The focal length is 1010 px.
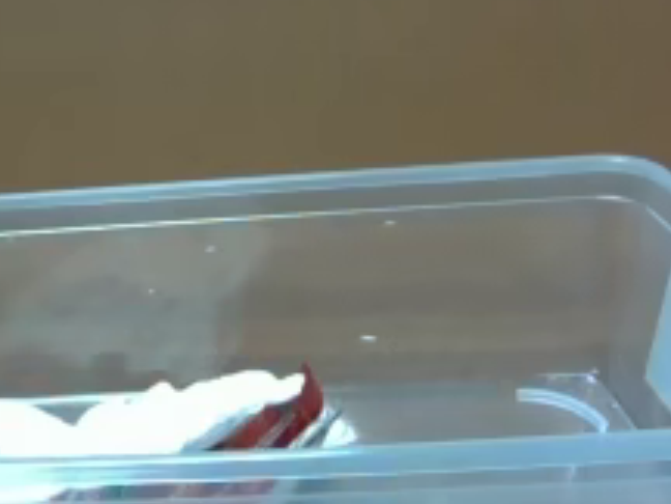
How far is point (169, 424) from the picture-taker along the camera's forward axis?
376 millimetres

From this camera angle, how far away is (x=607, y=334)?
1.498 ft

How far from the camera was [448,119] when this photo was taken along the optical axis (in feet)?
2.047

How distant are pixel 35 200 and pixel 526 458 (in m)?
0.225

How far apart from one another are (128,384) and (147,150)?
0.661 ft

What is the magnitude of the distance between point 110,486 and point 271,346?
19.1 centimetres

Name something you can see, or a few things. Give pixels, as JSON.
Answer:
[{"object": "clear tub", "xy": [349, 300]}]

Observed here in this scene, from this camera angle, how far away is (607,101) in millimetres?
630

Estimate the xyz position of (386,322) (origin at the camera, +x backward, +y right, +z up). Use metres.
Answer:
(-0.449, 0.020, -0.030)

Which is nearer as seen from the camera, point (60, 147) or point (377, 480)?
point (377, 480)

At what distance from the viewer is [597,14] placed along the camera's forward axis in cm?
60.6

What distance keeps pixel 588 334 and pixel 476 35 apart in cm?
21.2

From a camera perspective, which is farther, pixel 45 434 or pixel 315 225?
pixel 315 225

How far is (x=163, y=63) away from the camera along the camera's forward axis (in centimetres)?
58.3

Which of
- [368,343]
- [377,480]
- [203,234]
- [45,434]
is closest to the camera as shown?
[377,480]

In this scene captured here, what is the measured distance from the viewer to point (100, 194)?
0.411m

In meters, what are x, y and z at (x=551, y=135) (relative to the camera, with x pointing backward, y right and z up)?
(-0.637, 0.121, 0.068)

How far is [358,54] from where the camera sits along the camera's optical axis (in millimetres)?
598
